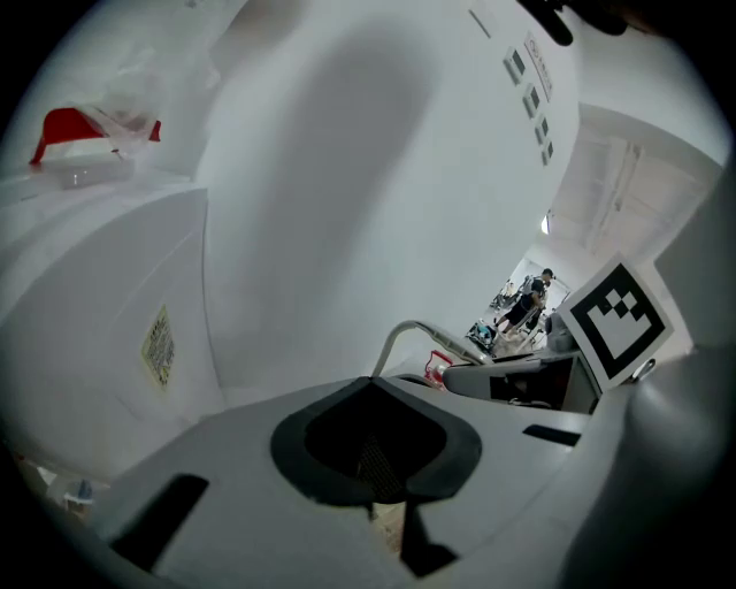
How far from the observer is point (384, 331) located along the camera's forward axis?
0.531 m

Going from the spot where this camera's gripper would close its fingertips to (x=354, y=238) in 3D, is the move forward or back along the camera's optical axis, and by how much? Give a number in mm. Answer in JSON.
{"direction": "forward", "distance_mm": 202}

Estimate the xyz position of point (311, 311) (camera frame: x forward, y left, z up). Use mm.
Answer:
(358, 121, -37)

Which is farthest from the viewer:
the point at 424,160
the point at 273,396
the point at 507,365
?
the point at 273,396

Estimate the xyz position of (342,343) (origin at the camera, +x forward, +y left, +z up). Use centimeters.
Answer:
(47.0, 7.1, -13.9)

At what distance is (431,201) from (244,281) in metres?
0.404

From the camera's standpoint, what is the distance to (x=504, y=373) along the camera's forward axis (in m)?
0.105

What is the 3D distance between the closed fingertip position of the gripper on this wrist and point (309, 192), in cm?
26.2

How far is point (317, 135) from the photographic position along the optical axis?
19.3 centimetres

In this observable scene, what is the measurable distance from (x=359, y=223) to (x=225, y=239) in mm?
221

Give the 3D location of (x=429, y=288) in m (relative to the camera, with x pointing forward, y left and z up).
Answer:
(0.506, -0.187, 0.017)

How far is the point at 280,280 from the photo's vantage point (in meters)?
0.289

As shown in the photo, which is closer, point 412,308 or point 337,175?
point 337,175

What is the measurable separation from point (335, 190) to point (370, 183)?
65 millimetres

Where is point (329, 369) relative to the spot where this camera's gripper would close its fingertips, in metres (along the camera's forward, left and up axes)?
(0.414, 0.131, -0.192)

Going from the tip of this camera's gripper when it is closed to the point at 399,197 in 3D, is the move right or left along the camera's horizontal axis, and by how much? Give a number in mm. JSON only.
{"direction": "right", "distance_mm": 54}

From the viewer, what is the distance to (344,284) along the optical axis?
36.1 centimetres

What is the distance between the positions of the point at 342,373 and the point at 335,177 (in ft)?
1.867

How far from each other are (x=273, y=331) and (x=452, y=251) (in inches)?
19.95

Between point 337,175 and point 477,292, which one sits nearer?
point 337,175

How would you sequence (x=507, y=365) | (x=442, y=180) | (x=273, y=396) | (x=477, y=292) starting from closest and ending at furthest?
(x=507, y=365), (x=442, y=180), (x=273, y=396), (x=477, y=292)

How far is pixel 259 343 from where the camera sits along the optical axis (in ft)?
1.111

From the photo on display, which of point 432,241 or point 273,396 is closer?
point 432,241

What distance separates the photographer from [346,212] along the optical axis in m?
0.278

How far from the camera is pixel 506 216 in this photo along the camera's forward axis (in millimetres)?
492

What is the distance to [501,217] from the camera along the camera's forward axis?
0.484 m

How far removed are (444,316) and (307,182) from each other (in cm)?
65.2
